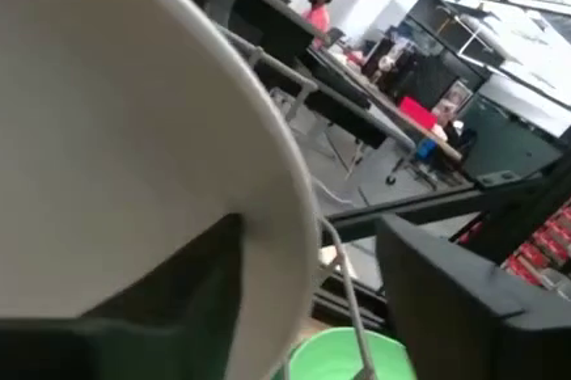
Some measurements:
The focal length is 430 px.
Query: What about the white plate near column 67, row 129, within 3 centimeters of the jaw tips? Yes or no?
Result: No
